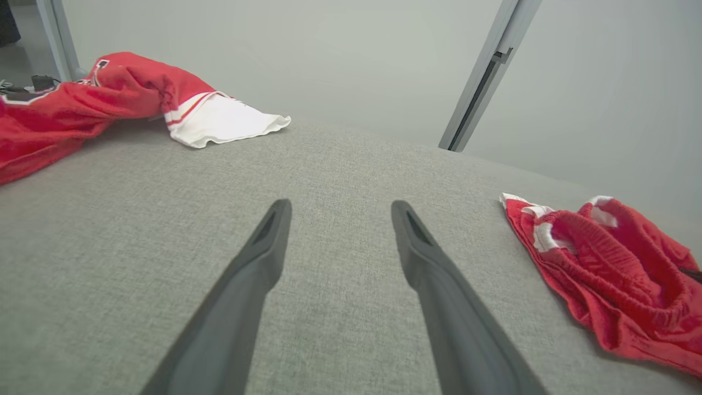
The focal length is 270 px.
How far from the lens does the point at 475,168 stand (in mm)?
361

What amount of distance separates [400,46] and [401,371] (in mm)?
617

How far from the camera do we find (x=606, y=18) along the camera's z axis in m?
0.52

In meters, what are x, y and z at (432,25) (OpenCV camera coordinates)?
(0.177, -0.349, 0.563)

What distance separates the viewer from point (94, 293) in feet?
0.48

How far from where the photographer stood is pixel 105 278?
155mm

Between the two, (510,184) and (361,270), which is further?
(510,184)

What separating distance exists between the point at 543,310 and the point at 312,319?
167 mm

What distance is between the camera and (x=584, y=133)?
25.85 inches

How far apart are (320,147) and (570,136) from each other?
2.282 ft

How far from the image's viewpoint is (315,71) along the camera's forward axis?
639 mm

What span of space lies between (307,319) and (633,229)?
255 millimetres

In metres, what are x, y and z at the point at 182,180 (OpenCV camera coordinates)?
(-0.146, -0.008, 0.232)

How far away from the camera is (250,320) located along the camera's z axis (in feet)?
0.22

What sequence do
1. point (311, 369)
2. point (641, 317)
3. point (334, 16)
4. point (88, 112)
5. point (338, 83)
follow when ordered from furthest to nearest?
point (338, 83)
point (334, 16)
point (88, 112)
point (641, 317)
point (311, 369)

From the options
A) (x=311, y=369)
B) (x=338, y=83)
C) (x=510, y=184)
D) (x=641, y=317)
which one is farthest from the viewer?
(x=338, y=83)

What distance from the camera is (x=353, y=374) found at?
0.461ft

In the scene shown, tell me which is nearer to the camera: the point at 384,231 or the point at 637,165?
the point at 384,231

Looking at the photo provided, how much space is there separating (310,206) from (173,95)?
18.2cm

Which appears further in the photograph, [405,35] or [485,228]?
[405,35]

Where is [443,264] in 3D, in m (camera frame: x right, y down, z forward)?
(0.026, 0.021, 0.074)

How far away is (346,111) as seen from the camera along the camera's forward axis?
2.248ft

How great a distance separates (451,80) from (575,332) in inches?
22.48
